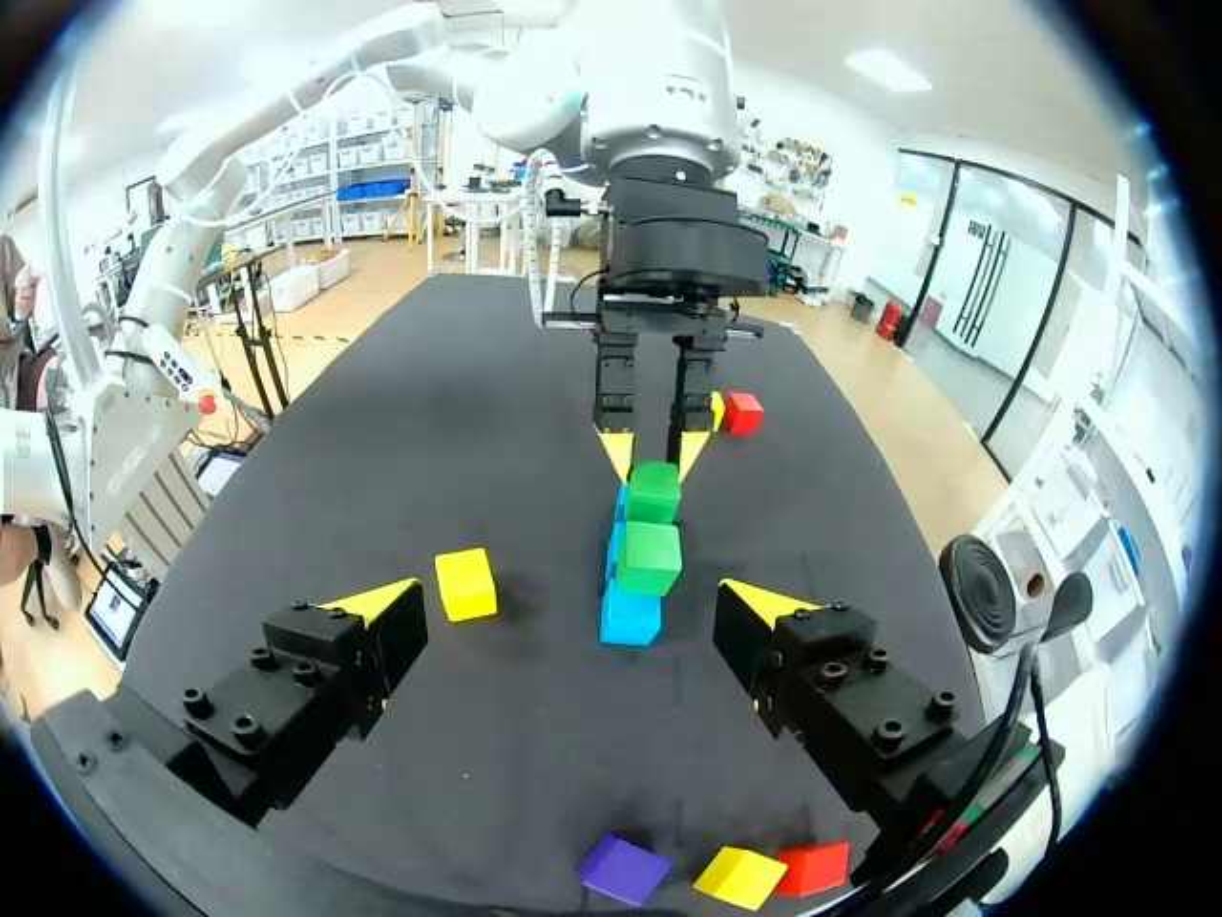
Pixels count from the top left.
Edge to edge, how wide is the green cube at x=652, y=558? Give it in centimetres. No need to be exact. Answer in JSON.
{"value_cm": 3}

Of the red cube at x=745, y=411 and the end yellow cube at x=464, y=574, which lies nearer to the camera? Answer in JSON.
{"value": "end yellow cube"}

